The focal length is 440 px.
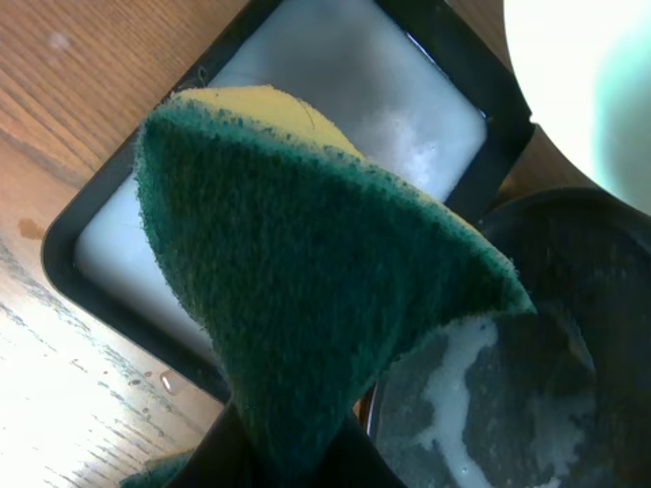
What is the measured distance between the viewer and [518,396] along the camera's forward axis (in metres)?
0.35

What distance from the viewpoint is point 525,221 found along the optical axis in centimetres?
35.2

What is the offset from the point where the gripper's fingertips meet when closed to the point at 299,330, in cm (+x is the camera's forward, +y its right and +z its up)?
(-2.9, 0.5, 2.1)

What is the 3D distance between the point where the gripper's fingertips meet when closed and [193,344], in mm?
178

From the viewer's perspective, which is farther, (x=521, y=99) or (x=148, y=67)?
(x=521, y=99)

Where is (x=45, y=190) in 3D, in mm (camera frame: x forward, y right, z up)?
(229, -154, 30)

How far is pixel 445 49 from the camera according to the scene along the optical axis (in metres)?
0.30

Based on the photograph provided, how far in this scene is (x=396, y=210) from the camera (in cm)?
6.5

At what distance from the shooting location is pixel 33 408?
22.7 centimetres

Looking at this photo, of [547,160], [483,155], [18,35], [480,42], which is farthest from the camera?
[547,160]

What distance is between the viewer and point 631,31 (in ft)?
0.64

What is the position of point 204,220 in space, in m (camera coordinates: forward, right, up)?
(0.066, -0.019, 0.004)

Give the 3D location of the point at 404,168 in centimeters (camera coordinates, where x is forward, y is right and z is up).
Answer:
(31.2, 5.4, 5.2)

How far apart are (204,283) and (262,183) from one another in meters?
0.02

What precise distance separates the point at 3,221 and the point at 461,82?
0.999 ft

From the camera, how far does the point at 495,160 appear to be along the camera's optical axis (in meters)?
0.31

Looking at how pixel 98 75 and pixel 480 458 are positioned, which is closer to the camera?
pixel 98 75

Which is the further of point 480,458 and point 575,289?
point 575,289

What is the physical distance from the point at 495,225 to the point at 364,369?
30.0 centimetres

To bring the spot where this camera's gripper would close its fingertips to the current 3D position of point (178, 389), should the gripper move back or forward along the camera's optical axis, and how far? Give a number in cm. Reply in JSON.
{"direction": "forward", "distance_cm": 16.2}

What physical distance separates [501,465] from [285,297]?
1.150 feet

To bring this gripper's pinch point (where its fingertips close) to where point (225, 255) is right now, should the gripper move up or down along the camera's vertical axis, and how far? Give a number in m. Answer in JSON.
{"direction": "up", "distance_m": 0.032}

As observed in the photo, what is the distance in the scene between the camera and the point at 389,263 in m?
0.07

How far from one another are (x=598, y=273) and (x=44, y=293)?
1.341 feet

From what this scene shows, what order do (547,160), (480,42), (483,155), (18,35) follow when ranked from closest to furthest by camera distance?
(18,35)
(480,42)
(483,155)
(547,160)

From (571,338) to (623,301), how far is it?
0.06 meters

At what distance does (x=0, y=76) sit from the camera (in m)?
0.22
